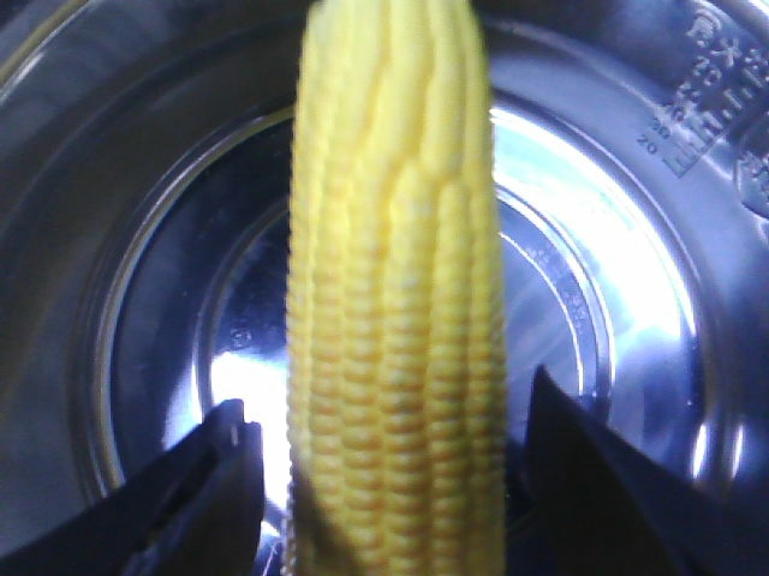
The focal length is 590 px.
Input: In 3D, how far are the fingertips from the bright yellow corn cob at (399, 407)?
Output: 0.7 in.
